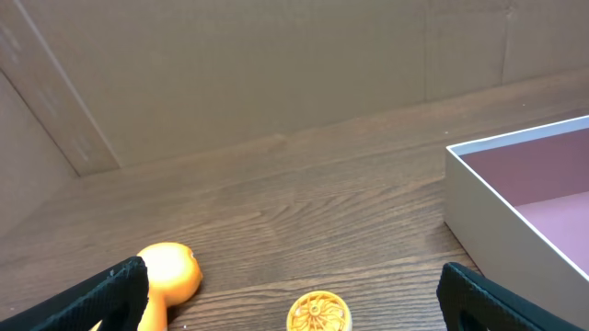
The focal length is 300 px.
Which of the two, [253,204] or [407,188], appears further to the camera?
[253,204]

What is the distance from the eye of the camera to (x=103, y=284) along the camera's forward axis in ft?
0.243

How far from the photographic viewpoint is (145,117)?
1.945ft

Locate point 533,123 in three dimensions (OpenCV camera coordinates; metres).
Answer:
(0.353, -0.064, 0.440)

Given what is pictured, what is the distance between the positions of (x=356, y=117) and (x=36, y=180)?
65.1 cm

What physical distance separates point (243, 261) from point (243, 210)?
0.097m

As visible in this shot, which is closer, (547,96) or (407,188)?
(407,188)

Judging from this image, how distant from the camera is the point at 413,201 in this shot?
1.163 feet

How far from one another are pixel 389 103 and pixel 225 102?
323mm

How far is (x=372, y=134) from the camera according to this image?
52.1cm

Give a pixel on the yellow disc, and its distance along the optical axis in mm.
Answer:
(318, 313), 235 mm

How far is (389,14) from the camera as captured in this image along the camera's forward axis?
1.670 feet

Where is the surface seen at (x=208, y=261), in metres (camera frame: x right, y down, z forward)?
(-0.102, 0.110, 0.346)

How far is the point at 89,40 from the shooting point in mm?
517

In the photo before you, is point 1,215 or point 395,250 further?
point 1,215

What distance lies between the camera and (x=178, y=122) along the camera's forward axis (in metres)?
0.599

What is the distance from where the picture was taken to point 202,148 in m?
0.631

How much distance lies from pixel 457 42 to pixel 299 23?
28.8cm
